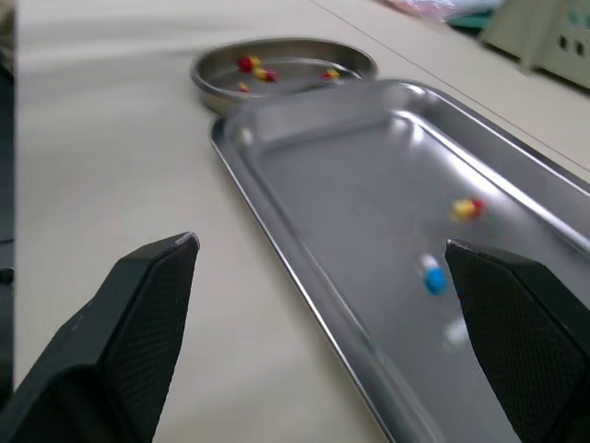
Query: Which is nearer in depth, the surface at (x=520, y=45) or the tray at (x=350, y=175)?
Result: That's the tray at (x=350, y=175).
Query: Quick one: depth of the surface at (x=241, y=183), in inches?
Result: Looks like 8.3 inches.
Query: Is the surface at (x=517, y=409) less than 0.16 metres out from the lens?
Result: Yes
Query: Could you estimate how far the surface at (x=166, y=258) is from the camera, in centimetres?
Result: The depth is 7.7 centimetres.
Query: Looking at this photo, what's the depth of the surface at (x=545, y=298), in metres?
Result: Approximately 0.066 metres.
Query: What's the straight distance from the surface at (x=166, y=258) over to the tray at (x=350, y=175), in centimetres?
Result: My estimate is 20.0 centimetres.
